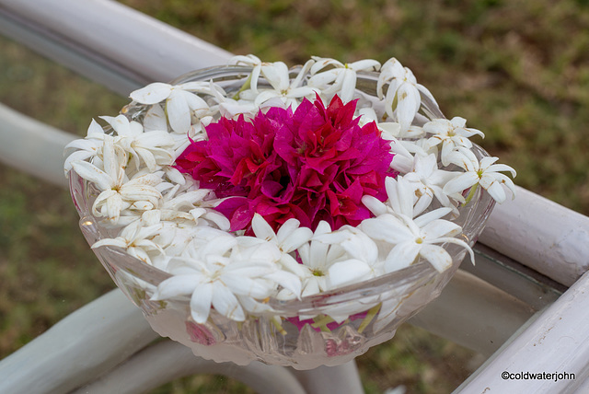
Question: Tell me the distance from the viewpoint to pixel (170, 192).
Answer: Roughly 43.2 centimeters.

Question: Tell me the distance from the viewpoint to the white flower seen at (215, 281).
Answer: Roughly 37.6 centimeters.

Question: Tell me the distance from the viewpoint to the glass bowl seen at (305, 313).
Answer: Roughly 38.3 centimeters.

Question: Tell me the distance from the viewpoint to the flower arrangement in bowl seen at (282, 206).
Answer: Roughly 41.2 centimeters.

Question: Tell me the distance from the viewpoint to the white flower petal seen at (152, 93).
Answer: Roughly 46.0 centimeters.

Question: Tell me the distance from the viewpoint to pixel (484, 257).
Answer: Roughly 52.4 centimeters.

